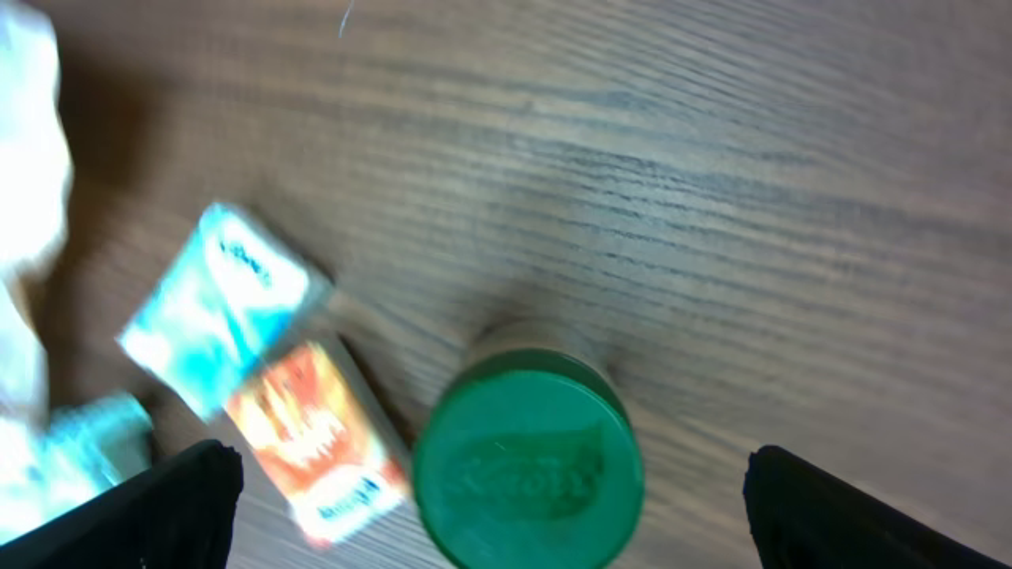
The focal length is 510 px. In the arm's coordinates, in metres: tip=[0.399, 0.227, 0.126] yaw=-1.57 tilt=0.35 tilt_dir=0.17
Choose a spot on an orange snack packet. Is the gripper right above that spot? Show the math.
Orange snack packet: at (301, 411)
Spot straight below the gripper: (509, 408)
Error right in the picture ≈ -0.089 m
Error up in the picture ≈ -0.028 m
Picture right, in the arm's axes = (cos(yaw), sin(yaw)) = (cos(-1.57), sin(-1.57)) = (0.001, -1.000)
Picture up, in the arm's axes = (-sin(yaw), cos(yaw)) = (1.000, 0.001)
Move = error right × picture right + error up × picture up = -0.089 × (0.001, -1.000) + (-0.028) × (1.000, 0.001) = (-0.028, 0.089) m
New position = tip + move = (0.399, 0.227) + (-0.028, 0.089) = (0.371, 0.316) m
Distance to move = √((-0.028)² + 0.089²) = 0.093 m
Lined up (within 0.02 m)? 0.093 ≥ 0.02, so no
